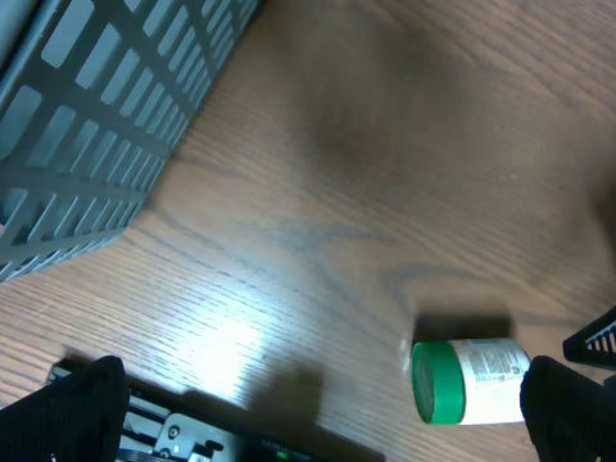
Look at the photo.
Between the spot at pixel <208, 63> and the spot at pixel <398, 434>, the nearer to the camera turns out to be the spot at pixel <208, 63>.
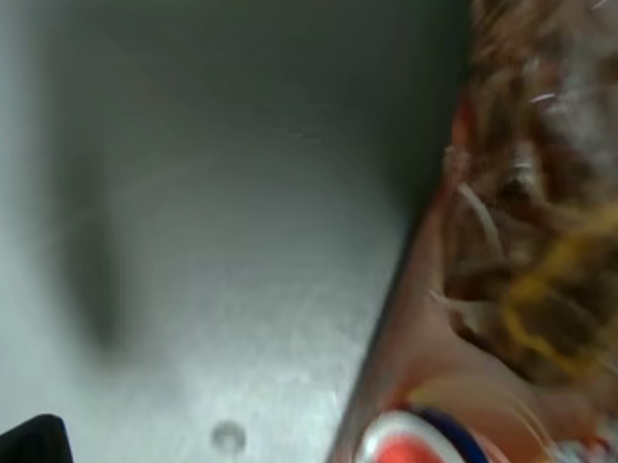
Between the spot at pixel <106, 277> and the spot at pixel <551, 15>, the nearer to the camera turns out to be the spot at pixel <551, 15>.
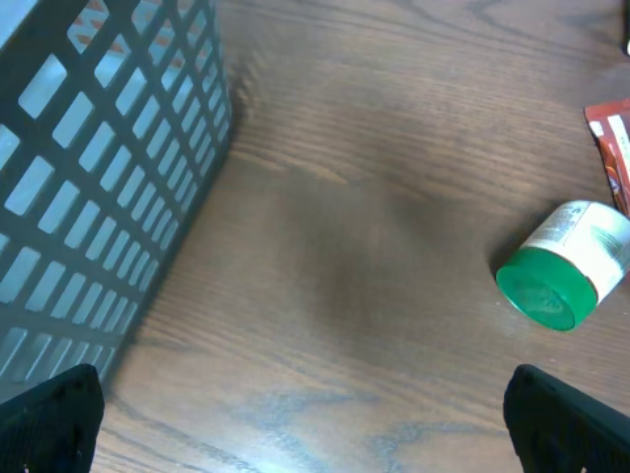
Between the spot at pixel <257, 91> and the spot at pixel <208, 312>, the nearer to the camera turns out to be the spot at pixel <208, 312>.
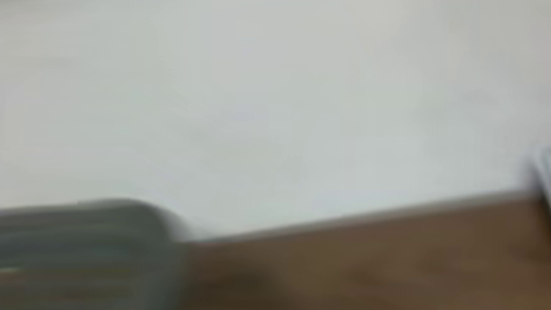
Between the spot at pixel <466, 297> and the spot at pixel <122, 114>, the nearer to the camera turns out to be the spot at pixel <466, 297>.
